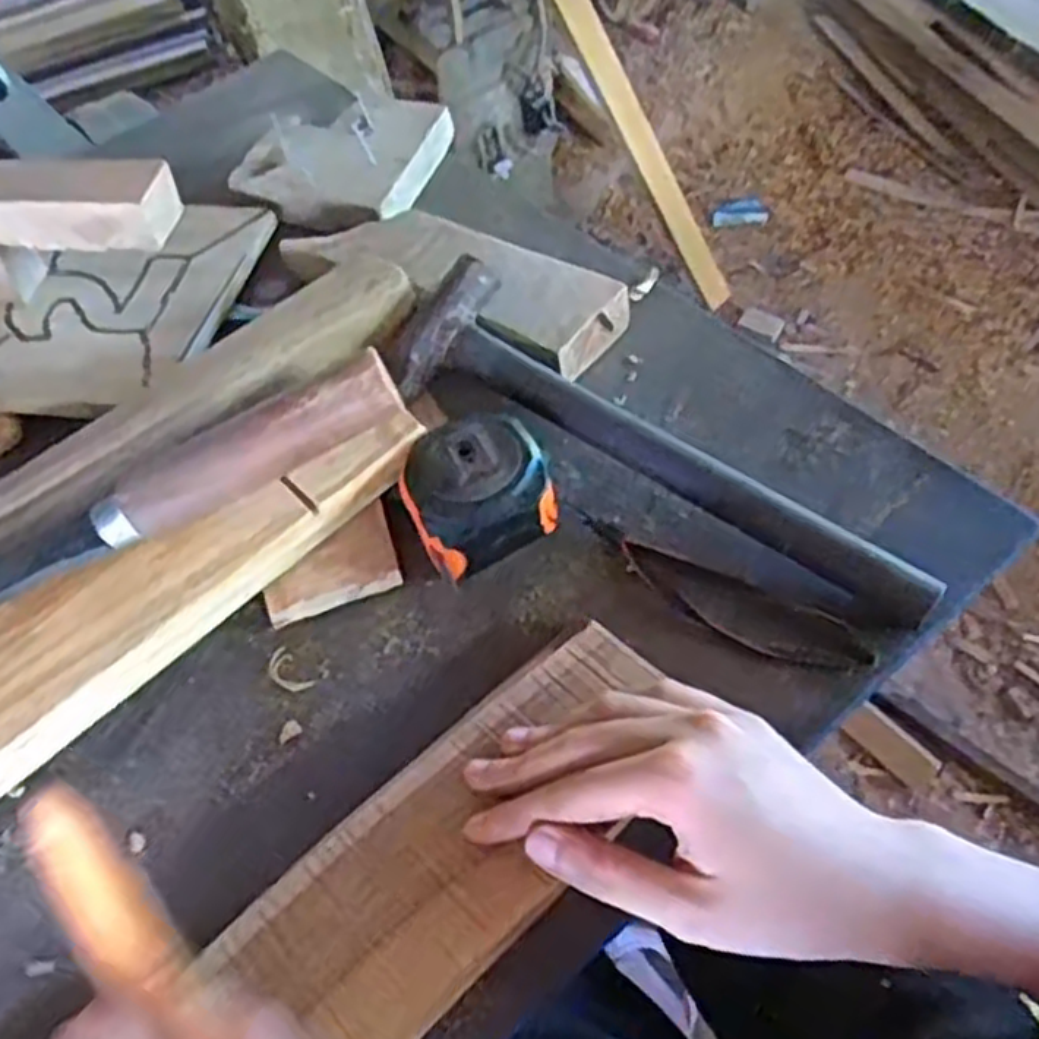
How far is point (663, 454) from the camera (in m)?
0.405
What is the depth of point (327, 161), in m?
0.597
